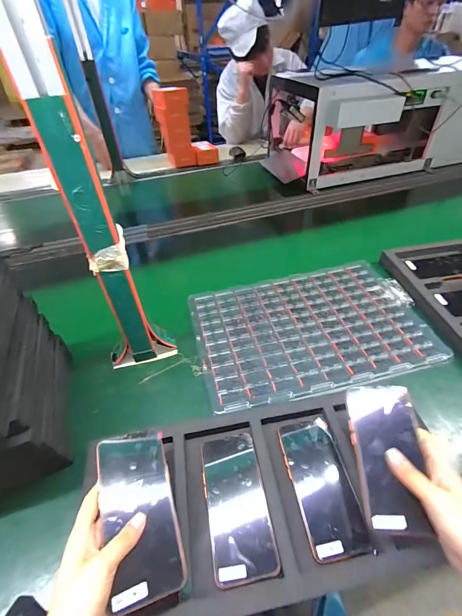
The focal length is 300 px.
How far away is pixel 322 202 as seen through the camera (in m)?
1.044

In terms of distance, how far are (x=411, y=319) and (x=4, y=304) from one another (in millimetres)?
706

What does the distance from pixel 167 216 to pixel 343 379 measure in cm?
115.6

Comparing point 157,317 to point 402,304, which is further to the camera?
point 157,317

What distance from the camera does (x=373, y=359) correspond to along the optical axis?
1.823 feet

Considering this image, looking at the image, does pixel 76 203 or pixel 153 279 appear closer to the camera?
pixel 76 203

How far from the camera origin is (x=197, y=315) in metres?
0.653

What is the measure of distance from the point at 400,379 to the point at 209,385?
32.9 centimetres

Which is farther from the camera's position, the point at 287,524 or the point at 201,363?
the point at 201,363

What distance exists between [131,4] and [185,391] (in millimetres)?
1611

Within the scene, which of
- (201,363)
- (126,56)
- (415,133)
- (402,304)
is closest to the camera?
(201,363)

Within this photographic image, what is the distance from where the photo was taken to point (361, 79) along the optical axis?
37.98 inches

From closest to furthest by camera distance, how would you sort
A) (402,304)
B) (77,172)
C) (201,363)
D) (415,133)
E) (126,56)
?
(77,172) → (201,363) → (402,304) → (415,133) → (126,56)

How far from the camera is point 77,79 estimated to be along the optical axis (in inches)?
49.78

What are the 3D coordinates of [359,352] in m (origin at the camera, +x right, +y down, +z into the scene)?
(0.241, 0.084, 0.568)

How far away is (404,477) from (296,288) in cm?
43.8

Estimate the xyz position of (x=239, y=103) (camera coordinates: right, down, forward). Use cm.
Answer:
(4.2, -100.4, 149.0)

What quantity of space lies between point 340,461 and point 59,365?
18.35 inches

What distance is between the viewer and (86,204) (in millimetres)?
369

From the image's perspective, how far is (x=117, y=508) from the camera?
331 millimetres

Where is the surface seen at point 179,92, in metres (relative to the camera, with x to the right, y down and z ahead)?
(-0.201, -0.841, 1.184)

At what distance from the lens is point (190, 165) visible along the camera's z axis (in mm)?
1374

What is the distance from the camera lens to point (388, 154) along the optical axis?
1.242m
